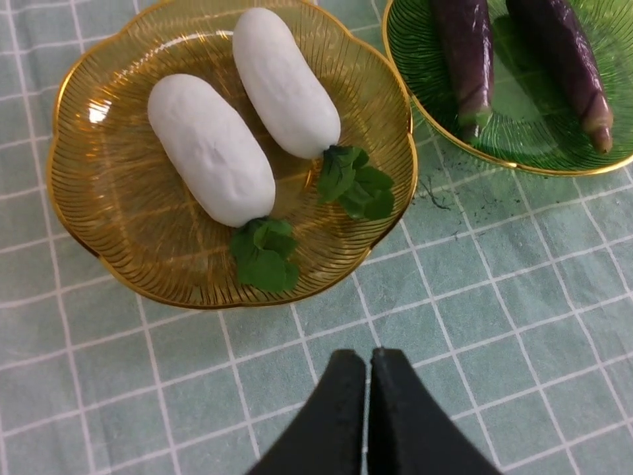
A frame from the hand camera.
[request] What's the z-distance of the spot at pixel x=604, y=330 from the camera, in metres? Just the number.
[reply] 0.408
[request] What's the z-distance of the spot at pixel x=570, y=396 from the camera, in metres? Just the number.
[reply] 0.388
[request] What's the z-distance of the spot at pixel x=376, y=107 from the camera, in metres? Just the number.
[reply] 0.447
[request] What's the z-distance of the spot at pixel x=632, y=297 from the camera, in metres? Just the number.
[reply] 0.420
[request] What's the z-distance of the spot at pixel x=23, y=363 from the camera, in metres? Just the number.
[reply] 0.387
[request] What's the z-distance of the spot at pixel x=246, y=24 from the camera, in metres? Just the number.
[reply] 0.428
